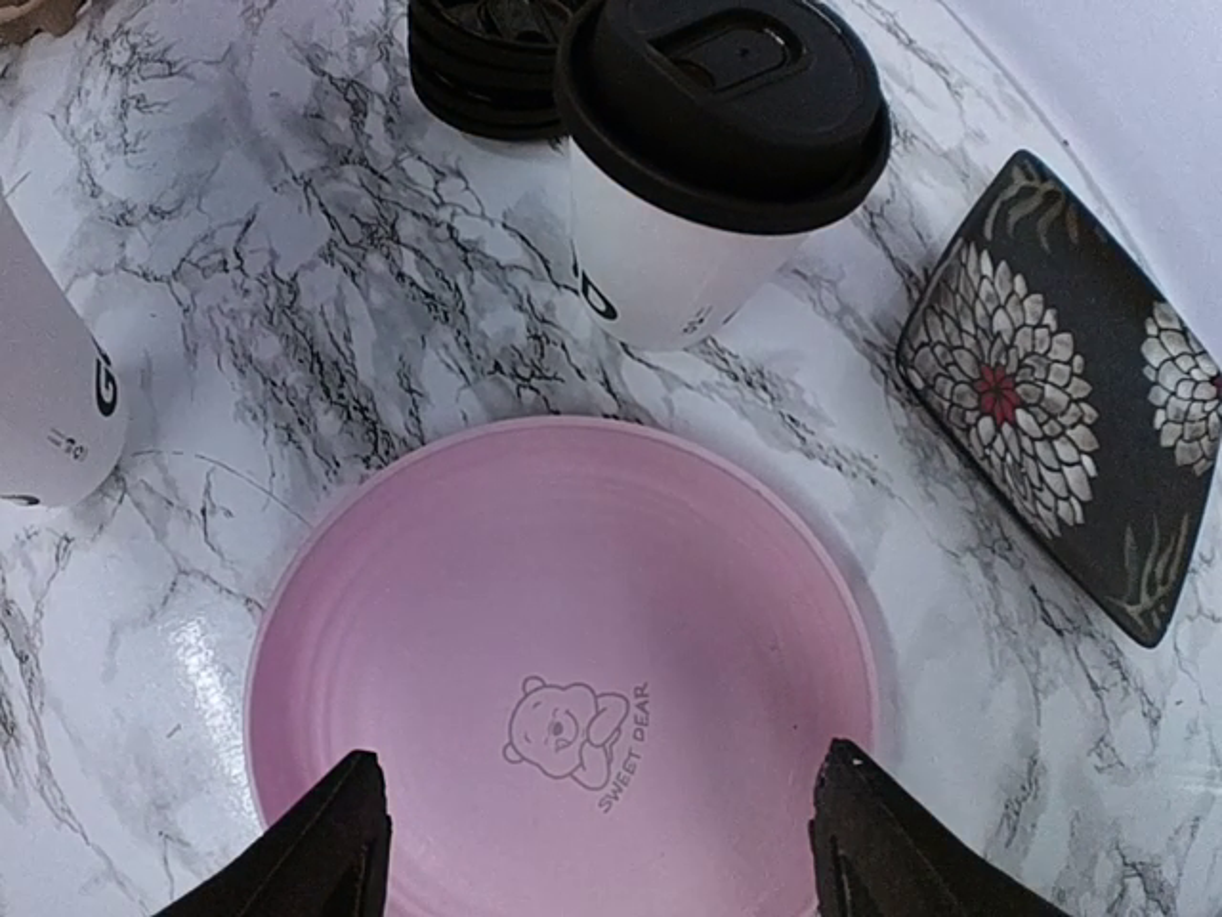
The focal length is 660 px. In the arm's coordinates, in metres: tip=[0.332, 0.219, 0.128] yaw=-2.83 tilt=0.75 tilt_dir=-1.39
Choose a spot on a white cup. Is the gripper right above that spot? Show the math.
White cup: pixel (62, 405)
Going straight down, the gripper lands at: (557, 713)
Offset right in the image ≈ -0.149 m
Offset up in the image ≈ 0.079 m
Image right, in the arm's axes = (cos(yaw), sin(yaw)) = (cos(-2.83), sin(-2.83)) = (-0.952, -0.307)
Image up, in the arm's axes = (-sin(yaw), cos(yaw)) = (0.307, -0.952)
Move = offset right × image right + offset up × image up = -0.149 × (-0.952, -0.307) + 0.079 × (0.307, -0.952) = (0.166, -0.029) m
Goal = tip + move = (0.332, 0.219) + (0.166, -0.029) = (0.498, 0.190) m
Distance to move = √(0.166² + (-0.029)²) = 0.169 m
Lined up (within 0.02 m)? 0.169 ≥ 0.02, so no
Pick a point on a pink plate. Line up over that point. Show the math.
Pink plate: pixel (596, 654)
Going straight down, the gripper lands at: (557, 713)
Offset right in the image ≈ 0.014 m
Offset up in the image ≈ 0.020 m
Image right, in the arm's axes = (cos(yaw), sin(yaw)) = (cos(-2.83), sin(-2.83)) = (-0.952, -0.307)
Image up, in the arm's axes = (-sin(yaw), cos(yaw)) = (0.307, -0.952)
Move = offset right × image right + offset up × image up = 0.014 × (-0.952, -0.307) + 0.020 × (0.307, -0.952) = (-0.007, -0.023) m
Goal = tip + move = (0.332, 0.219) + (-0.007, -0.023) = (0.325, 0.196) m
Distance to move = √((-0.007)² + (-0.023)²) = 0.024 m
Lined up to begin with (within 0.02 m)? 0.024 ≥ 0.02, so no
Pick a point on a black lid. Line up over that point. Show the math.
Black lid: pixel (736, 113)
Going straight down, the gripper lands at: (557, 713)
Offset right in the image ≈ 0.029 m
Offset up in the image ≈ 0.126 m
Image right, in the arm's axes = (cos(yaw), sin(yaw)) = (cos(-2.83), sin(-2.83)) = (-0.952, -0.307)
Image up, in the arm's axes = (-sin(yaw), cos(yaw)) = (0.307, -0.952)
Move = offset right × image right + offset up × image up = 0.029 × (-0.952, -0.307) + 0.126 × (0.307, -0.952) = (0.011, -0.129) m
Goal = tip + move = (0.332, 0.219) + (0.011, -0.129) = (0.343, 0.090) m
Distance to move = √(0.011² + (-0.129)²) = 0.129 m
Lined up to begin with (within 0.02 m)? 0.129 ≥ 0.02, so no
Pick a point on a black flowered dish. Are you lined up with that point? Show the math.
Black flowered dish: pixel (1045, 352)
Going straight down, the gripper lands at: (557, 713)
Offset right in the image ≈ 0.228 m
Offset up in the image ≈ 0.140 m
Image right, in the arm's axes = (cos(yaw), sin(yaw)) = (cos(-2.83), sin(-2.83)) = (-0.952, -0.307)
Image up, in the arm's axes = (-sin(yaw), cos(yaw)) = (0.307, -0.952)
Move = offset right × image right + offset up × image up = 0.228 × (-0.952, -0.307) + 0.140 × (0.307, -0.952) = (-0.174, -0.203) m
Goal = tip + move = (0.332, 0.219) + (-0.174, -0.203) = (0.158, 0.016) m
Distance to move = √((-0.174)² + (-0.203)²) = 0.267 m
Lined up (within 0.02 m)? 0.267 ≥ 0.02, so no
